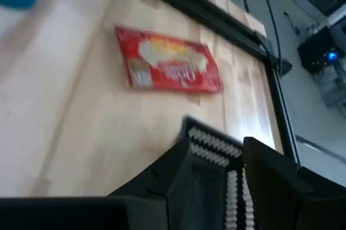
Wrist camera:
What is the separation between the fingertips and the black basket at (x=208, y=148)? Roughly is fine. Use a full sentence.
The straight-line distance between the gripper tips and the black basket at (x=208, y=148) is 17 centimeters.

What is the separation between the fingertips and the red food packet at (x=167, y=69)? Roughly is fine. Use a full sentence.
The straight-line distance between the gripper tips and the red food packet at (x=167, y=69) is 23 centimeters.

